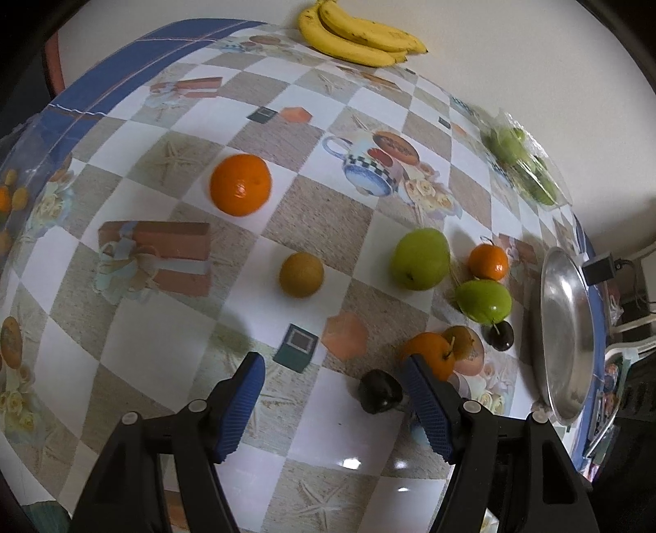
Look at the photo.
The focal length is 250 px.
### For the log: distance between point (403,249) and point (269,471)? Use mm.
161 mm

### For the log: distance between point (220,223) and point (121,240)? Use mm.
76 mm

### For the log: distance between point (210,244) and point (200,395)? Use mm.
92 mm

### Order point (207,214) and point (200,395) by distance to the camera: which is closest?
Point (200,395)

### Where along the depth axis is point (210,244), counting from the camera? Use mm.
144 mm

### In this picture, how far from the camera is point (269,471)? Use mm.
118 mm

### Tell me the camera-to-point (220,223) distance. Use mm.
150 mm

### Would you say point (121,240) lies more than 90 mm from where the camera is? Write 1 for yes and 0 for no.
1

